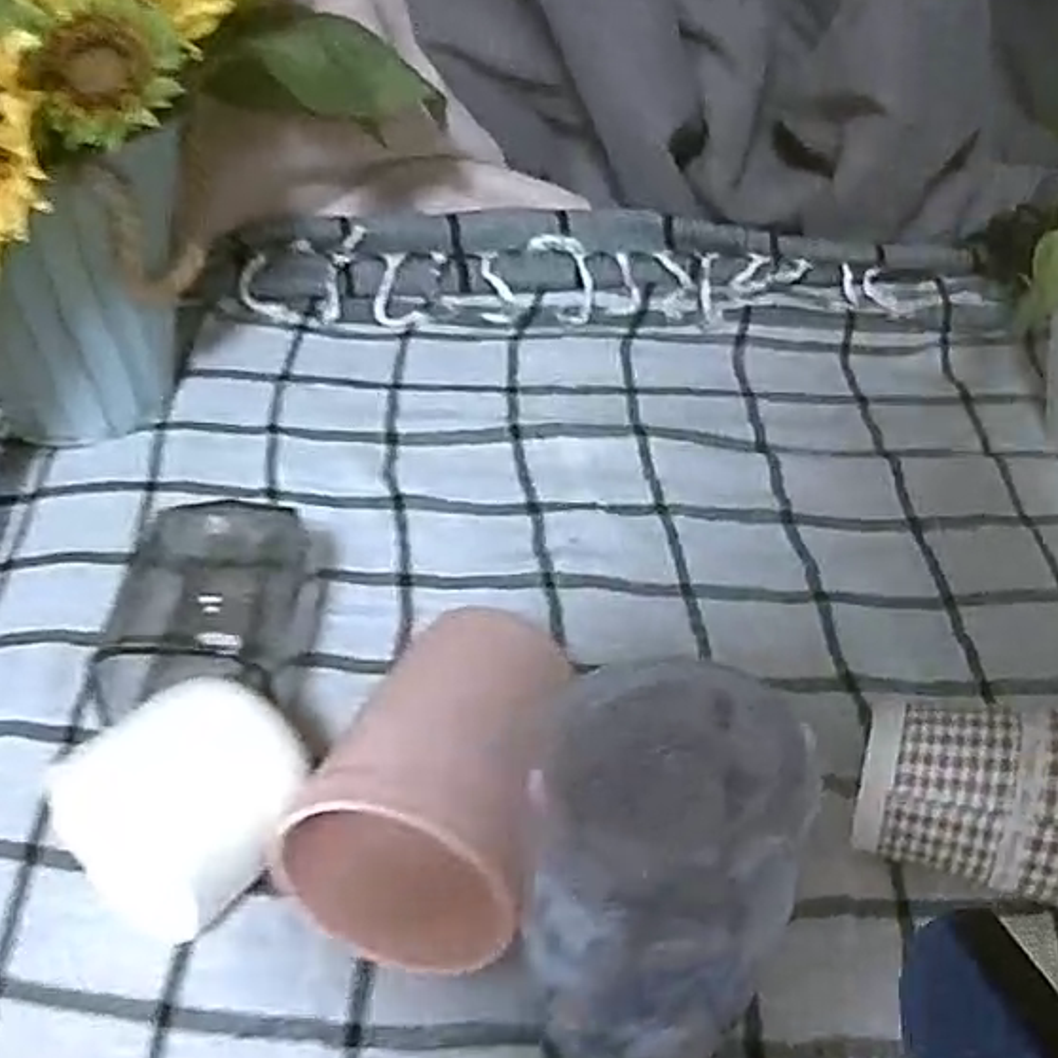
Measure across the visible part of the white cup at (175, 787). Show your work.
Actual size ≈ 6.3 cm
Opposite edges: (122, 719), (253, 886)
Size in pixels = sqrt((253 - 122)^2 + (886 - 719)^2) = 212 px
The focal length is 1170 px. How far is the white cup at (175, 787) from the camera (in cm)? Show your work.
Depth = focal length * actual size / size in pixels = 1170 * 6.3 / 212 = 34.8 cm
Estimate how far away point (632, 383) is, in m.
0.582
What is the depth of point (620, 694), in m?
0.266
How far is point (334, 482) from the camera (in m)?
0.532
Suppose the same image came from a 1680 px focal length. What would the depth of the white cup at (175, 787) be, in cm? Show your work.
Depth = focal length * actual size / size in pixels = 1680 * 6.3 / 212 = 49.9 cm
